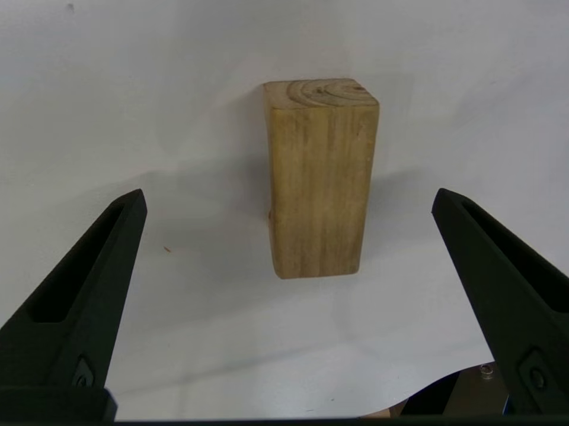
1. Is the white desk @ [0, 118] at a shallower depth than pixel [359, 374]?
yes
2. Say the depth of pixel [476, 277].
Somewhere near 10.3 centimetres.
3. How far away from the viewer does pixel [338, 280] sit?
The depth is 17.4 centimetres.
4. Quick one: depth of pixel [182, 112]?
About 12.5 centimetres.
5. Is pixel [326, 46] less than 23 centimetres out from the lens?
yes
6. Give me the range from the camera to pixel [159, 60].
About 11.6 centimetres from the camera.
